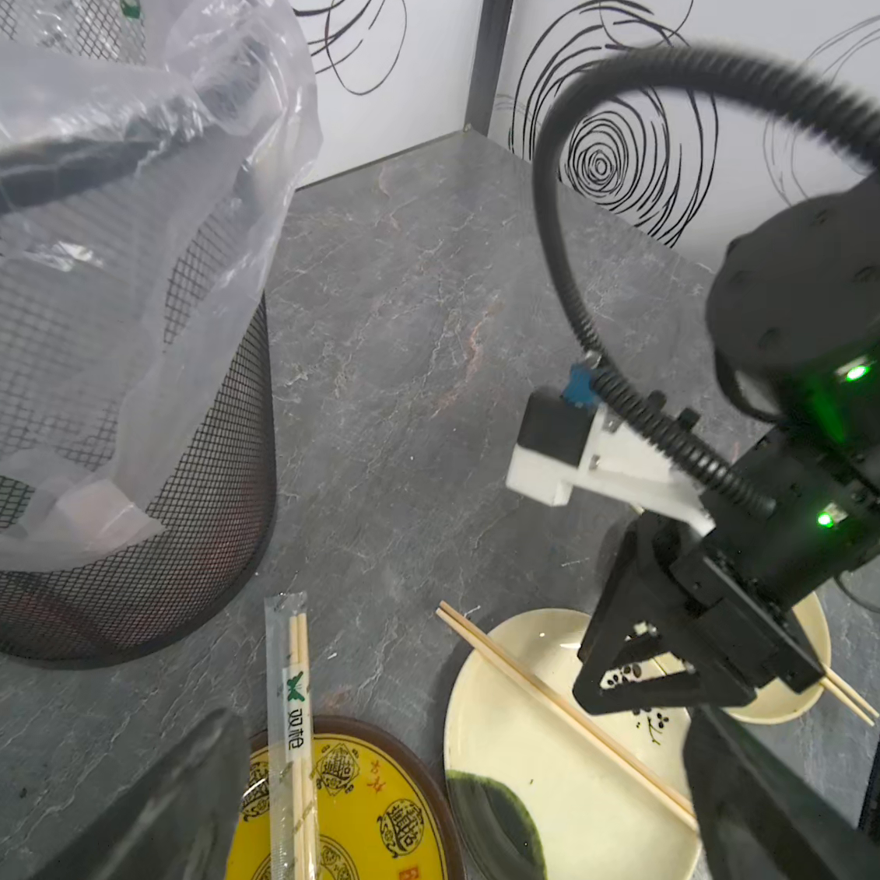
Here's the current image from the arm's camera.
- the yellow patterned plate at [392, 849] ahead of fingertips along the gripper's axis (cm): 8.4
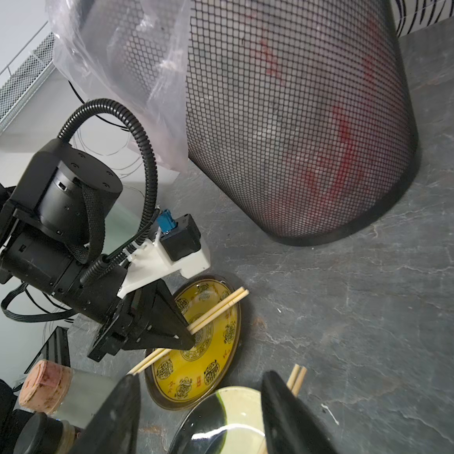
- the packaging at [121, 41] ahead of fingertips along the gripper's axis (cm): 12.5
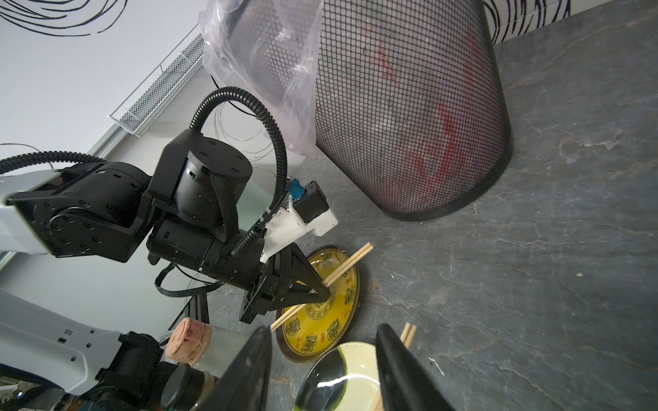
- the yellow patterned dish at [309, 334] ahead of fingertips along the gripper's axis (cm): 13.4
